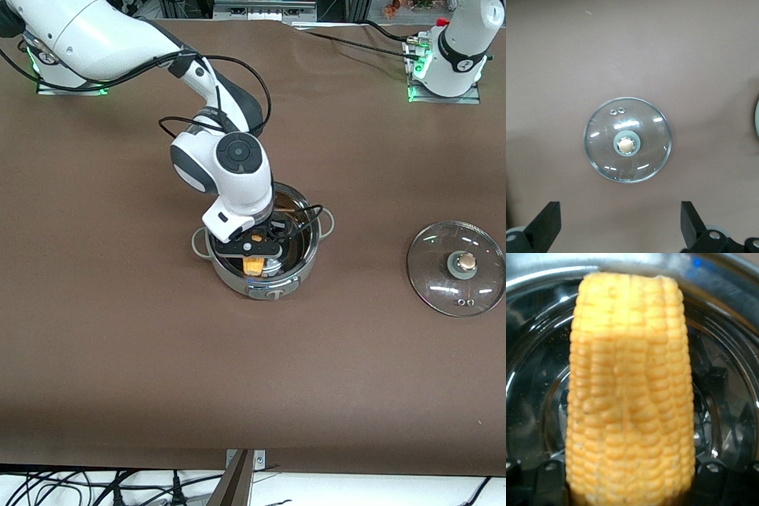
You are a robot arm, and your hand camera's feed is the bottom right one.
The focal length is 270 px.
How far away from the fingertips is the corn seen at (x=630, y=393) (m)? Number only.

0.081

